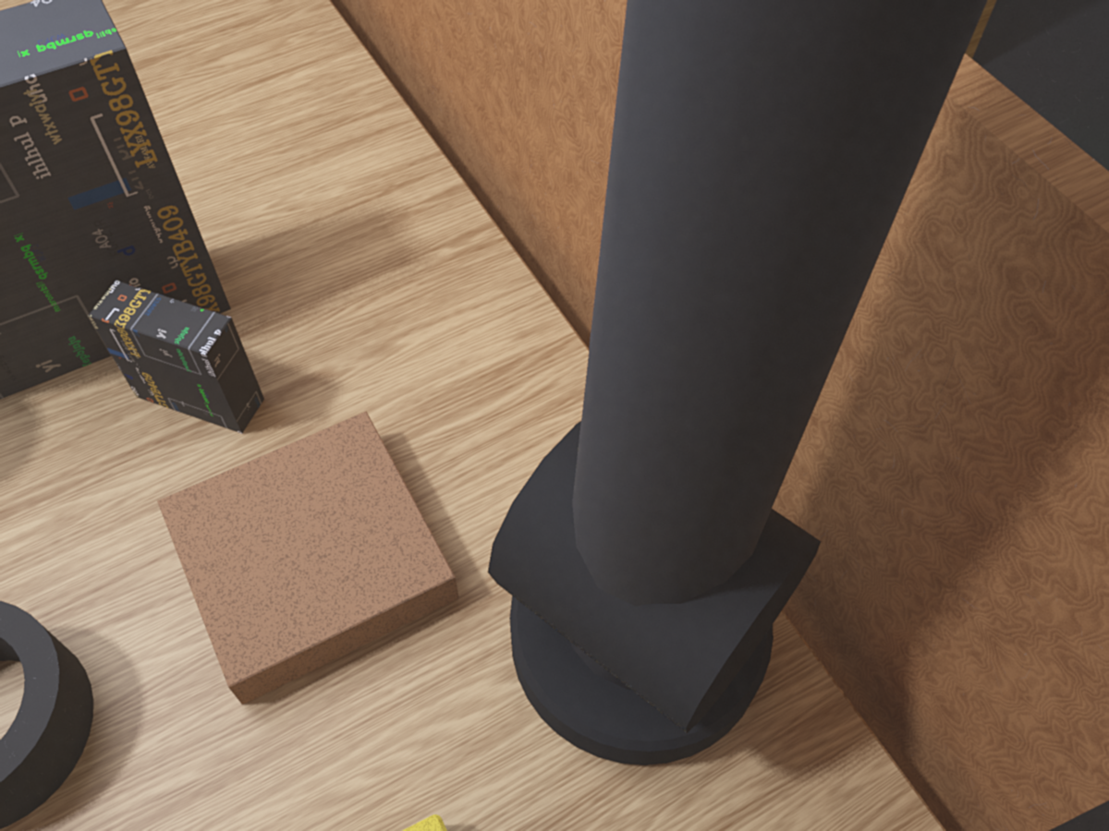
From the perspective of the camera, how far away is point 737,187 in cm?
25.0

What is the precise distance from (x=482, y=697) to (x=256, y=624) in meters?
0.128

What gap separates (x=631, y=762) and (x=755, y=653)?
86 mm

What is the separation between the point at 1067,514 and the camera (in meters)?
0.384

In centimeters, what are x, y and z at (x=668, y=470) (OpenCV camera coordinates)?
(3.9, 1.9, 35.6)

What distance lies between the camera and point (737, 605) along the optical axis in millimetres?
432

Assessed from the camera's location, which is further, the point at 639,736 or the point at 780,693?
the point at 780,693

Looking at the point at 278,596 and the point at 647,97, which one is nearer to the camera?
the point at 647,97

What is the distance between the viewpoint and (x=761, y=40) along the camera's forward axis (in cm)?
21.8

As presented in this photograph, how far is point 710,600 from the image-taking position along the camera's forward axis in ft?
1.428

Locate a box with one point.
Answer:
(178,355)

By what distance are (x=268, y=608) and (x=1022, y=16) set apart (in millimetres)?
2102

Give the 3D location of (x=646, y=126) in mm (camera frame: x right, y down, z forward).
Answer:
(23, -73, 260)

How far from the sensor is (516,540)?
47.1 centimetres

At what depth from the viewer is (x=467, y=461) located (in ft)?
2.113

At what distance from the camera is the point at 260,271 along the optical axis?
0.726 metres

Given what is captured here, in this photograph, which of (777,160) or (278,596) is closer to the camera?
(777,160)

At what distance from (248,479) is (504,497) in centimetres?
15.1
